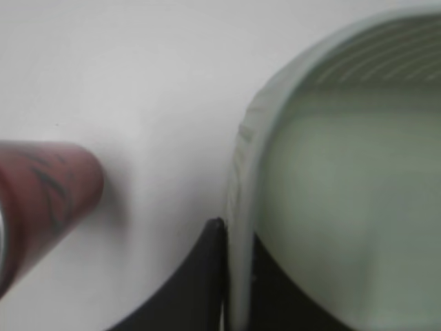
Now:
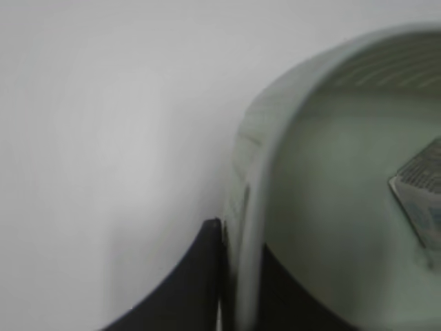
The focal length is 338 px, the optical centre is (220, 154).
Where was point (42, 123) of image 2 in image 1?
out of view
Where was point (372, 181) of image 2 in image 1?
out of view
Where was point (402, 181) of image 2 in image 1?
out of view
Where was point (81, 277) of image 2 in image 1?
[144, 23]
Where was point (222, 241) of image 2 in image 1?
on the gripper
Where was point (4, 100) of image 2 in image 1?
out of view
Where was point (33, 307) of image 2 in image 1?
[105, 43]
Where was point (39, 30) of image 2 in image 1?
out of view
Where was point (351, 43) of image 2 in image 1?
out of view
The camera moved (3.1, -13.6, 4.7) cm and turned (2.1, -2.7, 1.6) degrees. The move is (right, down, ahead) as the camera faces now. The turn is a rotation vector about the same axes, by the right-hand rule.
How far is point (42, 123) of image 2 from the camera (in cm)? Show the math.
Same point in image 1: out of view, so can't triangulate
Estimated depth ≈ 17.1 cm
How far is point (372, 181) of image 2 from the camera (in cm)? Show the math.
Same point in image 1: out of view, so can't triangulate
Estimated depth ≈ 18.4 cm
